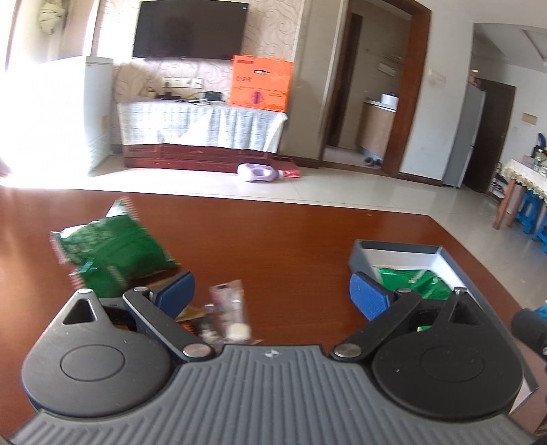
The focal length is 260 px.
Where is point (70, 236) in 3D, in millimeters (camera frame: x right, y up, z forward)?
(-208, -23, 198)

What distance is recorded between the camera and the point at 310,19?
1.719m

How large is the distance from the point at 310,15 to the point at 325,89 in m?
0.723

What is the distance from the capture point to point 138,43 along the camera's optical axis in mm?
1558

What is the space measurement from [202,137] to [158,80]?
0.775 meters

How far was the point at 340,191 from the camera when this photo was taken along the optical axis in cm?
194.7

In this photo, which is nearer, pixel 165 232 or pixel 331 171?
pixel 165 232

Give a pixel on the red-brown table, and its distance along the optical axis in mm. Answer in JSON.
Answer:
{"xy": [274, 233], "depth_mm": 412}

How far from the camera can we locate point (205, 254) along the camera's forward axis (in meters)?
0.339

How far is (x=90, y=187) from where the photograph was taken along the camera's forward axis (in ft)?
4.503

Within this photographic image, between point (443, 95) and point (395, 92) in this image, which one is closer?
point (443, 95)

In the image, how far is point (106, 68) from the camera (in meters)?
1.470

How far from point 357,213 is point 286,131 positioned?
6.064 ft

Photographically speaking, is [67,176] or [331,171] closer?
[67,176]

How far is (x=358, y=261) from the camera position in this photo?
32.9cm

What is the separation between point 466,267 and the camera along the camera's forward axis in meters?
0.394

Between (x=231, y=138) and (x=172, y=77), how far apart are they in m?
0.844

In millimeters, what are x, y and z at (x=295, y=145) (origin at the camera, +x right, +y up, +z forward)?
(210, 636, 2298)
